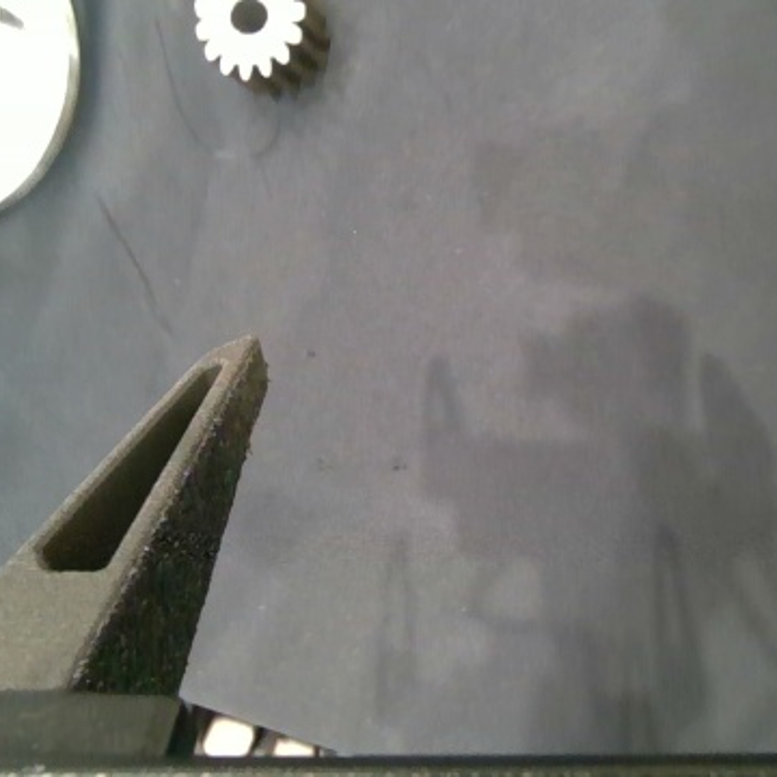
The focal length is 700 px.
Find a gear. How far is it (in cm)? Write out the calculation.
Position in the image: (266, 35)
Edge pixels: (206, 48), (326, 48)
Apparent size = 326 - 206 = 120 px
Physical size ≈ 4.3 cm
Distance = focal length · physical size / apparent size = 700 · 4.3 / 120 = 25.1 cm
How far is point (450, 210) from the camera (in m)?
0.267
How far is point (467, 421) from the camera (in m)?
0.275
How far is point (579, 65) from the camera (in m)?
0.254
